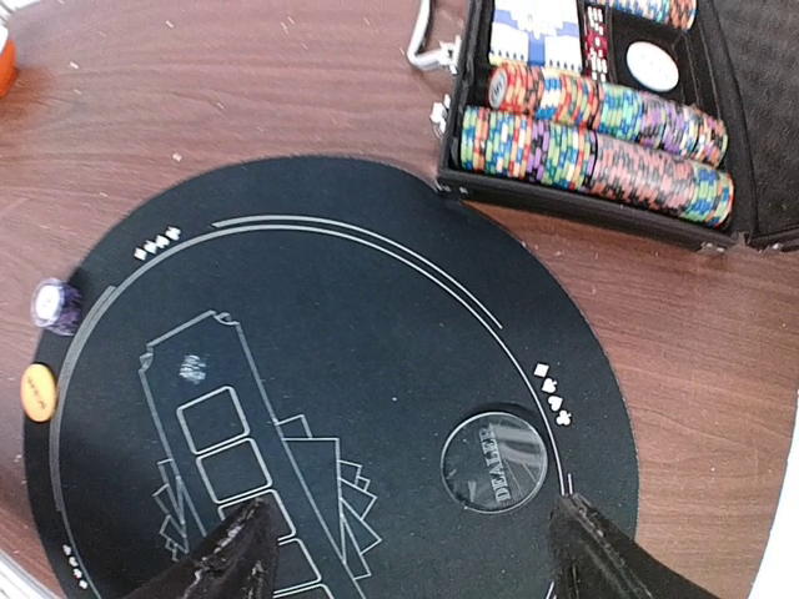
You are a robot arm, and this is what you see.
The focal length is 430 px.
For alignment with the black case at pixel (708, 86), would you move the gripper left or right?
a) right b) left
a) right
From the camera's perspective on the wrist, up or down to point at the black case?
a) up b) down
a) up
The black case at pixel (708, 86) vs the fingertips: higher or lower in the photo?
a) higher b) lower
a) higher
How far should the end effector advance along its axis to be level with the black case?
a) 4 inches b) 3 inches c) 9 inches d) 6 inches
c) 9 inches
